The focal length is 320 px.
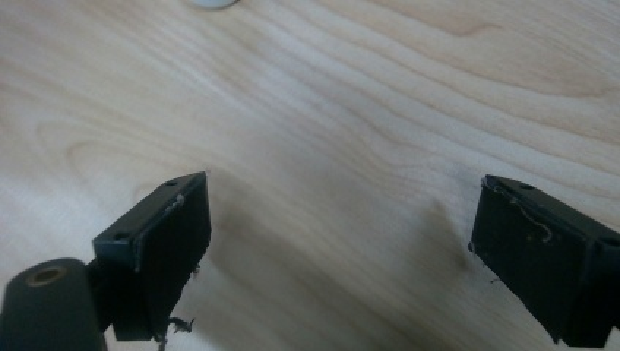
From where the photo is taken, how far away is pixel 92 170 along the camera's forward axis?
0.109 m

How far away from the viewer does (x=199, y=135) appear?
113mm

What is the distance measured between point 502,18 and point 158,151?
14.4cm

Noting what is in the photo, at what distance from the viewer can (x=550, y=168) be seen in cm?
11.2

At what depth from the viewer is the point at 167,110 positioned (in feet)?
0.378

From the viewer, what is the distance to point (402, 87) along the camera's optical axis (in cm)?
12.0

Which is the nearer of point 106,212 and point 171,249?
point 171,249

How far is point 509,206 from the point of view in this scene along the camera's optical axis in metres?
0.076

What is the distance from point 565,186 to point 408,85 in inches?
2.56

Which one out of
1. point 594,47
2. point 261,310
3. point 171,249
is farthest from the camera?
point 594,47

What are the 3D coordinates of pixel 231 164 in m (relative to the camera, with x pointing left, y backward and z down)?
(0.027, -0.110, -0.004)

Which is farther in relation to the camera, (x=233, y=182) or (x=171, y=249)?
(x=233, y=182)

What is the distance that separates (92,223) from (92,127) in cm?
3.4

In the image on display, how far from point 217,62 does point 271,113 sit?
0.099ft

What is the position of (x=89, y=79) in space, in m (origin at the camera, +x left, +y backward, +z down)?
(0.082, -0.118, -0.036)

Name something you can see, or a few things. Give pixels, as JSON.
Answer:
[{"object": "bottle", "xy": [211, 3]}]

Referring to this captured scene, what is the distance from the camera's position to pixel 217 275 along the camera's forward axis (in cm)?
10.0

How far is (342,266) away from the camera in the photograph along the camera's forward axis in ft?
0.333
